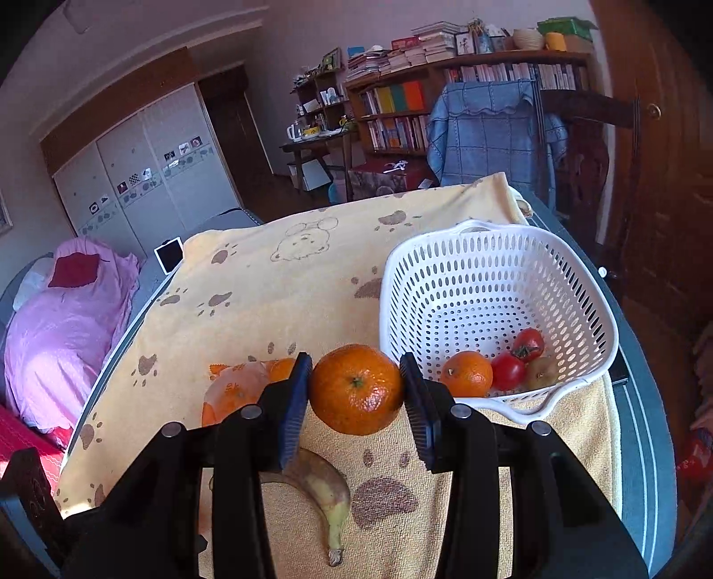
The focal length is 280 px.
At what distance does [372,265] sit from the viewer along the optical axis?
33.9 centimetres

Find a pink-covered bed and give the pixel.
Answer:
(62, 320)

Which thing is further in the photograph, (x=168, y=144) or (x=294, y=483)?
(x=168, y=144)

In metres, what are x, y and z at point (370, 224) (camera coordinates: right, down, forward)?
(0.027, -0.107, 0.423)

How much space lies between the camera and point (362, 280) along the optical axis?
12.69 inches

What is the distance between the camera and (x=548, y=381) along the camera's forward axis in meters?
0.154

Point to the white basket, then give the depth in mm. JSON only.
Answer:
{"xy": [574, 285], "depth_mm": 170}

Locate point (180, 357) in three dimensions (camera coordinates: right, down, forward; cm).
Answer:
(-23.0, 8.8, 30.6)

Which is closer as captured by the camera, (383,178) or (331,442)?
(331,442)

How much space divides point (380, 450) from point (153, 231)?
3.903 metres

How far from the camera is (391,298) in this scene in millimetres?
199

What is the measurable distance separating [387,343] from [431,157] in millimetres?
1207

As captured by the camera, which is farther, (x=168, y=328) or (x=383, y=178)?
(x=383, y=178)

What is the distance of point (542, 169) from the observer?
74.9 centimetres

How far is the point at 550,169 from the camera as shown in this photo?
0.730 metres

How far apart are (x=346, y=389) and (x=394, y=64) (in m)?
1.689

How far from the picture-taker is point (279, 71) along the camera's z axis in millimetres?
2637

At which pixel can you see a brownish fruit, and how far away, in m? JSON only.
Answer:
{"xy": [542, 372], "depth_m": 0.160}

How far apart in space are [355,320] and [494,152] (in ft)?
3.319

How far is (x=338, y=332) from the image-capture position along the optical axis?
0.904 ft

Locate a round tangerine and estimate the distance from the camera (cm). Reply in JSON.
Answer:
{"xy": [356, 388], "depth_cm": 10.0}
